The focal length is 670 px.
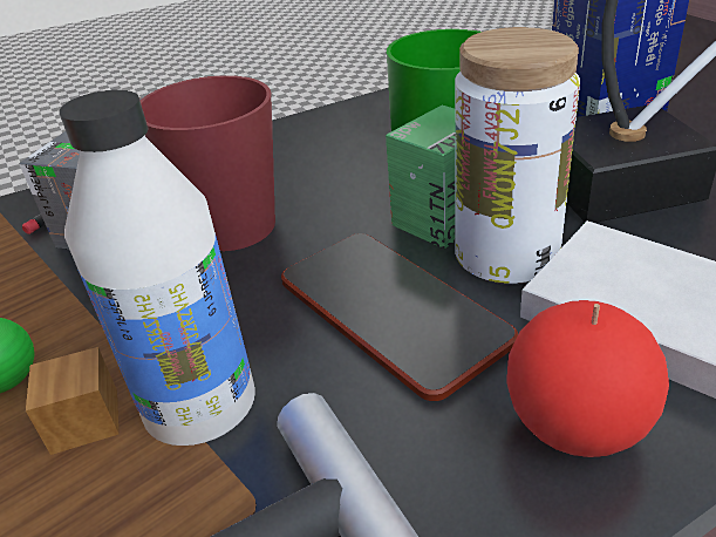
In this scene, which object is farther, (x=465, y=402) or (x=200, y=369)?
(x=465, y=402)

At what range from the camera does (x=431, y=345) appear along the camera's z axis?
37.7 cm

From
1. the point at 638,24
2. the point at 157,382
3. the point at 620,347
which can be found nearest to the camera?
the point at 620,347

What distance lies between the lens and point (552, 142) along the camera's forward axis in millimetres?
363

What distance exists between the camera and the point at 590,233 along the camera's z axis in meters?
0.424

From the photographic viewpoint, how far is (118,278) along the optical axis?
0.282 meters

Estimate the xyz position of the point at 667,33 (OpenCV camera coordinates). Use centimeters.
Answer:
(26.2, -19.9, 54.7)

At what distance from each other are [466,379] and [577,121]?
25.4 cm

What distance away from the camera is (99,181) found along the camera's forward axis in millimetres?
270

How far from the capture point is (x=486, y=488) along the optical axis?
30.9 cm

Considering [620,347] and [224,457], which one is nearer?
[620,347]

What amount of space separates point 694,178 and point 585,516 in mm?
286

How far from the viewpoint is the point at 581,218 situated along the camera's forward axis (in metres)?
0.475

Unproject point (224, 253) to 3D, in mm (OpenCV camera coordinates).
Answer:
(-95, -10, 483)

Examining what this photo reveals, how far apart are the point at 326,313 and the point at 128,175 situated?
0.168 m

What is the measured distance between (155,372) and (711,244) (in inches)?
14.32

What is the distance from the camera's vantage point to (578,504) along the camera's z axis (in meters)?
0.297
